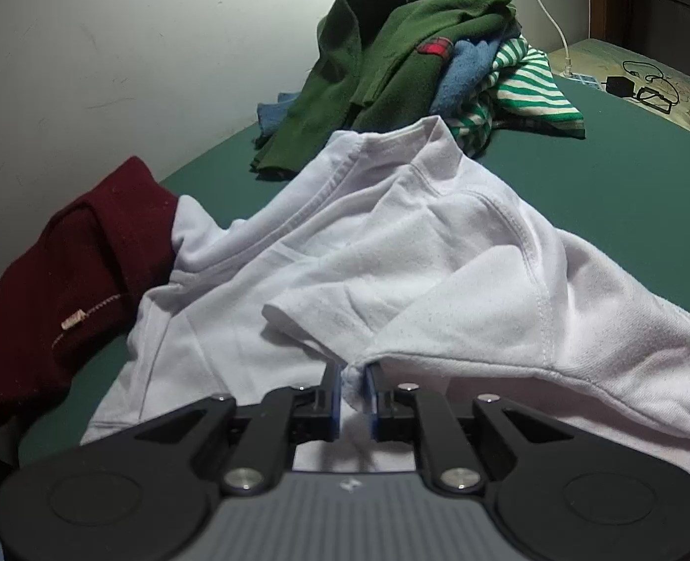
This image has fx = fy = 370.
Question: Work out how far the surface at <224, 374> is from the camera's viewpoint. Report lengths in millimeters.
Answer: 215

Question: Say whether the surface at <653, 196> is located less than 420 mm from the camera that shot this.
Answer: yes

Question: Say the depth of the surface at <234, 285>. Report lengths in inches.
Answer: 9.9

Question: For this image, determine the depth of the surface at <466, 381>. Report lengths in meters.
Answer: 0.155

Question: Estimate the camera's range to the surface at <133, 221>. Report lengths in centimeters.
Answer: 27.1

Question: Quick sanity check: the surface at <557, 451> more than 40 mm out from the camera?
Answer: yes

